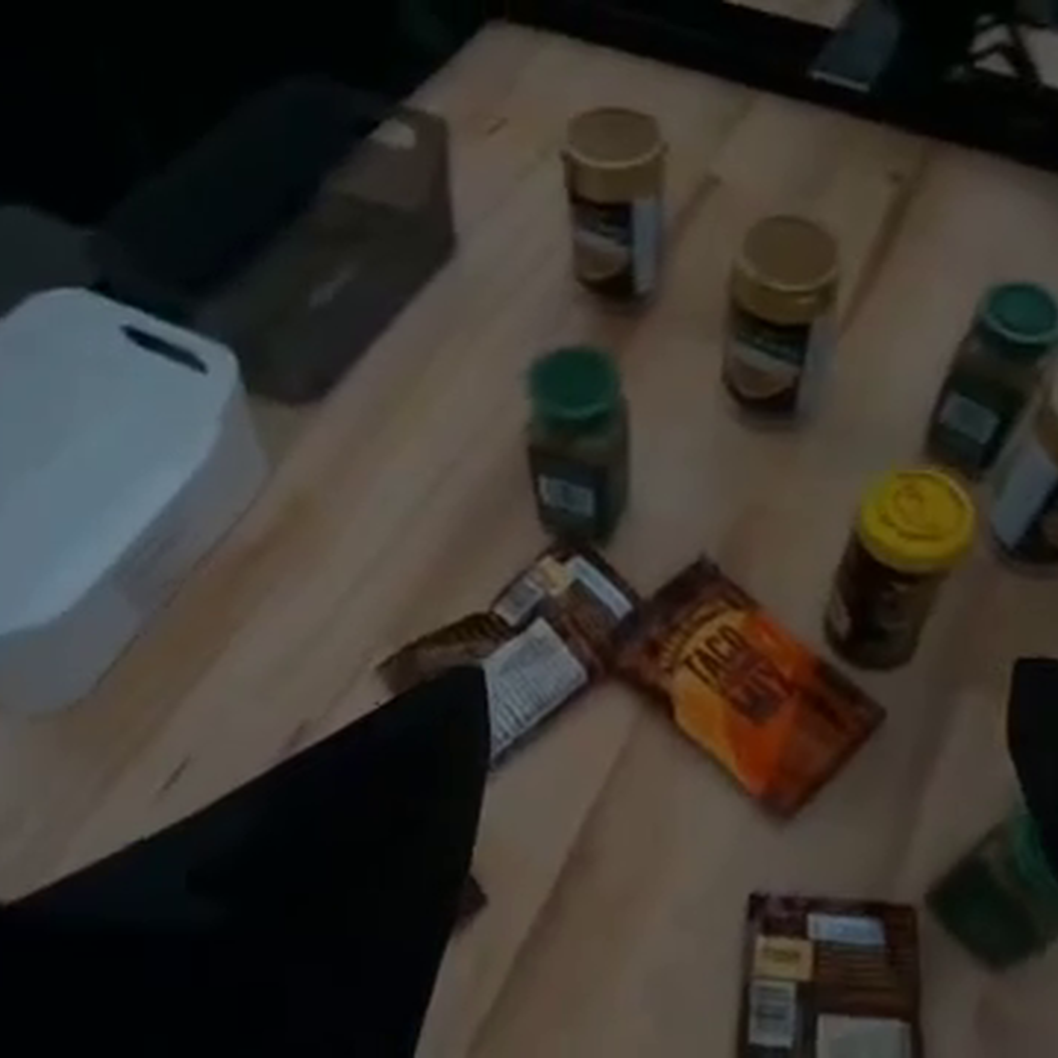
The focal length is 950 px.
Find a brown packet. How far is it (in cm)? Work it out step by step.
Pixel: (762, 700)
Endpoints: (647, 602), (837, 769)
Size in the image = √((837 − 647)² + (769 − 602)²) = 253 px
Real size ≈ 12.4 cm
Distance from the camera = focal length × real size ÷ size in the image = 950 × 12.4 ÷ 253 = 46.6 cm
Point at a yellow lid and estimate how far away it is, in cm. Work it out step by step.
Pixel: (918, 504)
Endpoints: (859, 520), (974, 520)
Size in the image = 974 − 859 = 115 px
Real size ≈ 4.8 cm
Distance from the camera = focal length × real size ÷ size in the image = 950 × 4.8 ÷ 115 = 39.7 cm
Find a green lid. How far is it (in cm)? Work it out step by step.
Pixel: (574, 371)
Endpoints: (530, 386), (618, 386)
Size in the image = 618 − 530 = 88 px
Real size ≈ 4.1 cm
Distance from the camera = focal length × real size ÷ size in the image = 950 × 4.1 ÷ 88 = 44.3 cm
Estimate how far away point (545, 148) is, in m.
0.708
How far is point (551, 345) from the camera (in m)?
0.598
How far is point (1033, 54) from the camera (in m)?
0.728
